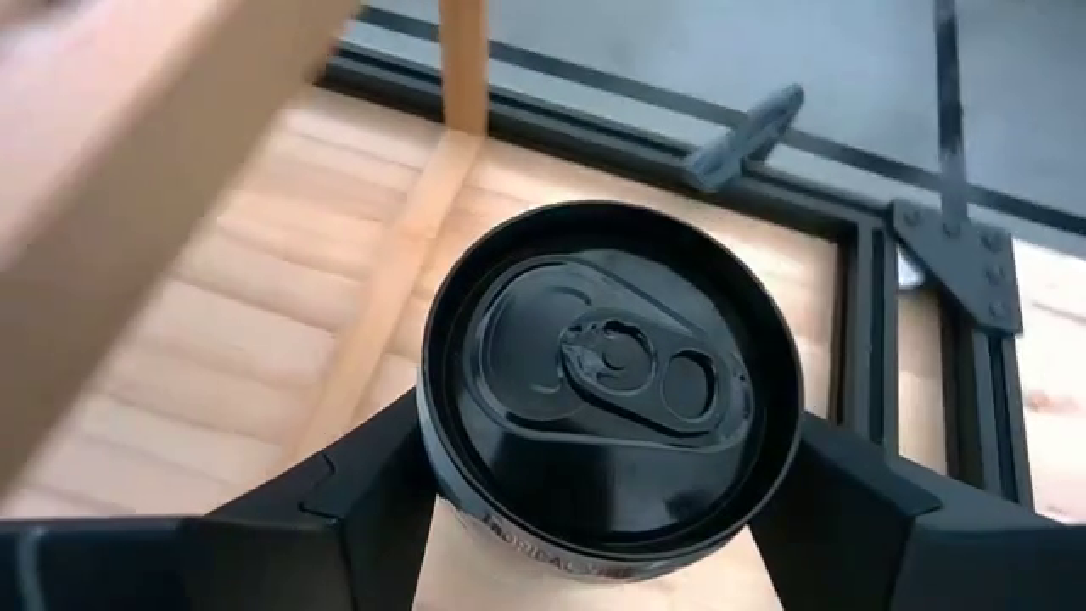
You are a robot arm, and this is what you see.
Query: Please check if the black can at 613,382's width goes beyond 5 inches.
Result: no
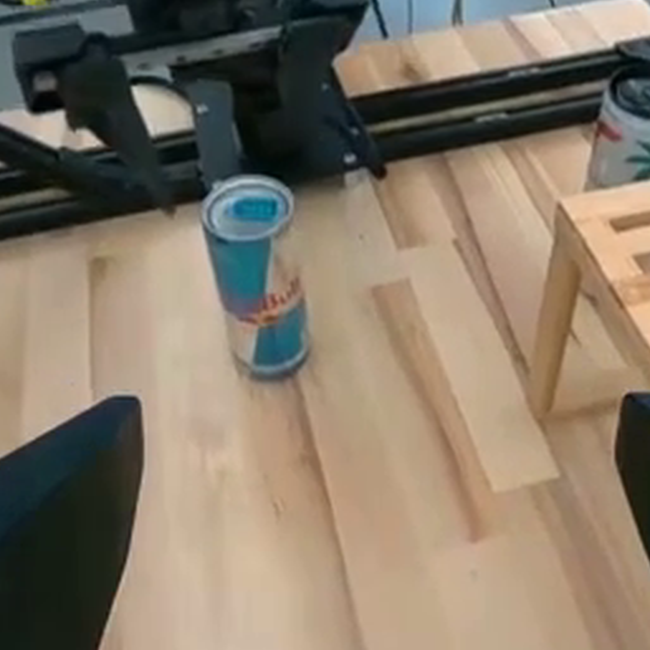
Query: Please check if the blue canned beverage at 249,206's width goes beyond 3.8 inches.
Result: no
